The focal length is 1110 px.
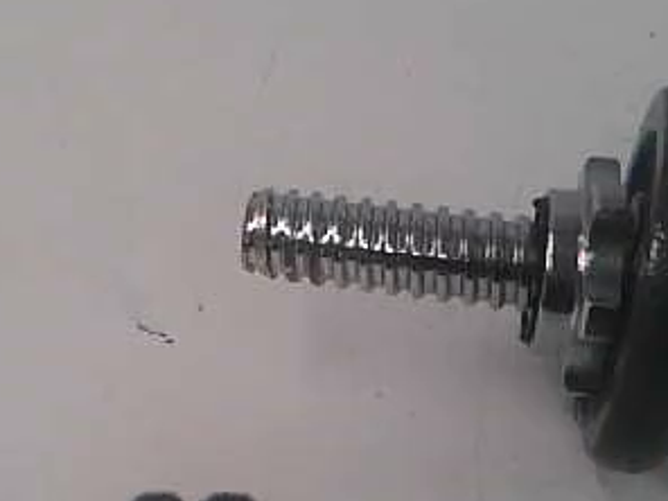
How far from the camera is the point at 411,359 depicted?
31.2cm

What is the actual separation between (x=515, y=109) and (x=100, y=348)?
17.2 centimetres

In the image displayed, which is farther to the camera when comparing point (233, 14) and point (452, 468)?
point (233, 14)

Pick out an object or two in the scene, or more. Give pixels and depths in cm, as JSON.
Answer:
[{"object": "nut", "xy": [585, 249], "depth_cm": 24.1}]

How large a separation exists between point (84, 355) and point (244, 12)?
7.29 inches

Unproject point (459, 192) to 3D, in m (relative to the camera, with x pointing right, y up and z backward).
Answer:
(0.039, 0.018, -0.363)

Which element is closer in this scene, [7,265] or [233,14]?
[7,265]

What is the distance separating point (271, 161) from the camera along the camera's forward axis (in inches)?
14.75

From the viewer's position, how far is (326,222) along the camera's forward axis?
0.879 ft

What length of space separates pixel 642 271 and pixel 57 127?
0.230m

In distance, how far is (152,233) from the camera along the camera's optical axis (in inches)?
13.64

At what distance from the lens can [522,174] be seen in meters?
0.370

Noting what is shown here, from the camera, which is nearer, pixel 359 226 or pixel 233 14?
pixel 359 226

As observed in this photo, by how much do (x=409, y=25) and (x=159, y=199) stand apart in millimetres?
133

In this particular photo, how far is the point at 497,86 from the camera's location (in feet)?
1.333

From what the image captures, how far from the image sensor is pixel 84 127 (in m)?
0.387

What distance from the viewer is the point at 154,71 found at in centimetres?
41.3

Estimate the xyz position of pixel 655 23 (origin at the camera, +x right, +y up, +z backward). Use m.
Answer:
(0.116, 0.083, -0.435)
